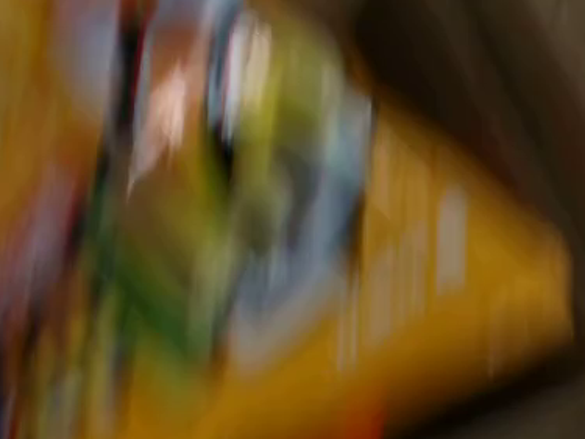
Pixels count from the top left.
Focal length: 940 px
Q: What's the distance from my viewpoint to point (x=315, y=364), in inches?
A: The camera is 10 inches from point (x=315, y=364).
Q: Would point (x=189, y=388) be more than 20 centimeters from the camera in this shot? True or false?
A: True.
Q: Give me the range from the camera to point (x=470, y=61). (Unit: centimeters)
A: Roughly 39 centimeters.
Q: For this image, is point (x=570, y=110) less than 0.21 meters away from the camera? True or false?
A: False.
